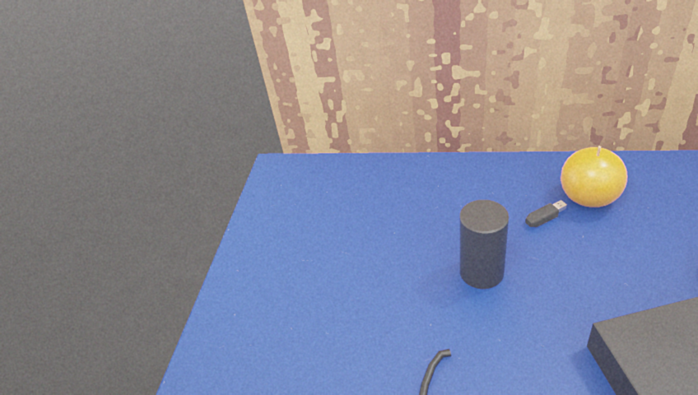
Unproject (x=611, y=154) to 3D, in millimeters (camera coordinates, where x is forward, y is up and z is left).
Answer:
(541, 41, -252)

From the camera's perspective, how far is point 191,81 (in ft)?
7.466

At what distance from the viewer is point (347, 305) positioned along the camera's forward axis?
51.5 cm

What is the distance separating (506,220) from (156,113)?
74.77 inches

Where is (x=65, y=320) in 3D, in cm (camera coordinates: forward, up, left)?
(143.8, -31.4, 72.3)

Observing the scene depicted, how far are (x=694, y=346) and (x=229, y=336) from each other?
370 mm

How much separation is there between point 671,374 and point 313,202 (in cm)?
37.1

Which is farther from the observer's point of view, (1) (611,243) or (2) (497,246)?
(1) (611,243)

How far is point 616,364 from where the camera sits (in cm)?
40.8

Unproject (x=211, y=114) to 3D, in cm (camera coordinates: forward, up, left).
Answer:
(207.2, 30.4, 50.6)

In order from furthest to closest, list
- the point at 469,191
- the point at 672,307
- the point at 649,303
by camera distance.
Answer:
1. the point at 469,191
2. the point at 649,303
3. the point at 672,307

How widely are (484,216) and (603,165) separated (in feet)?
0.479

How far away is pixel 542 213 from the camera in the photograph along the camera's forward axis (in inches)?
21.72

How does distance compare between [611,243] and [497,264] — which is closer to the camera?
[497,264]

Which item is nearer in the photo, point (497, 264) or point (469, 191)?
point (497, 264)

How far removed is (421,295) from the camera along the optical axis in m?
0.512

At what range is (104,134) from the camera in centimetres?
206.8

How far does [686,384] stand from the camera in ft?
1.269

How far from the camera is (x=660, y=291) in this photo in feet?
1.583

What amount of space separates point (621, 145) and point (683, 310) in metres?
0.363

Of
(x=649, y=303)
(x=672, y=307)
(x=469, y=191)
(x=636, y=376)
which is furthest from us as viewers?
(x=469, y=191)

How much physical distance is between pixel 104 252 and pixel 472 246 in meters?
1.391

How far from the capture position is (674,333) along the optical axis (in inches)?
16.37
